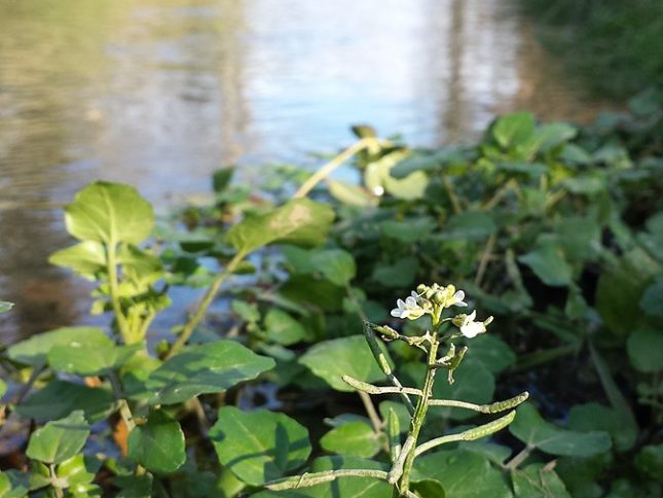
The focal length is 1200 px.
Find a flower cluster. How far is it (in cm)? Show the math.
Location: (436, 306)
Edge pixels: (398, 299), (489, 322)
Size in the image = sqrt((489 - 398)**2 + (322 - 299)**2) = 94 px
Real size ~ 2.2 cm
Depth = focal length * real size / size in the image = 1200 * 2.2 / 94 = 28.1 cm
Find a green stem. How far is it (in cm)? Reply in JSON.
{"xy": [406, 475], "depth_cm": 28.9}
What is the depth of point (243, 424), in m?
0.363
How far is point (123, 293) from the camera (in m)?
0.480
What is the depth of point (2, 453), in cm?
46.6
